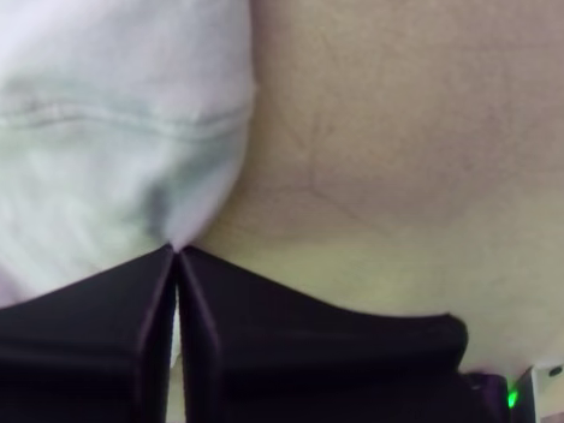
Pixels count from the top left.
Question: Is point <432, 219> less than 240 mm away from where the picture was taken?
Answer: Yes.

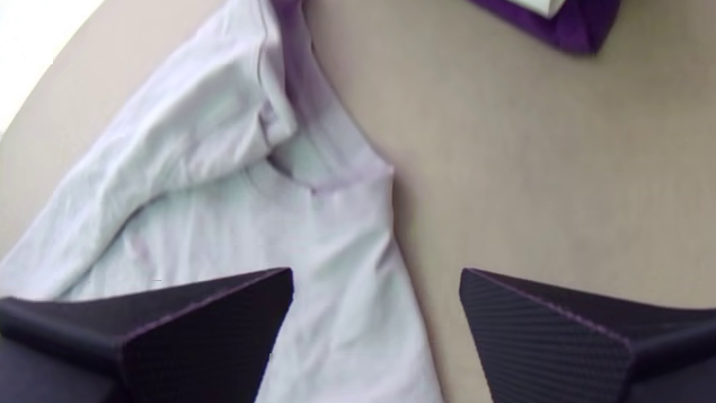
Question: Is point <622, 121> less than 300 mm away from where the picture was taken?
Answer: Yes.

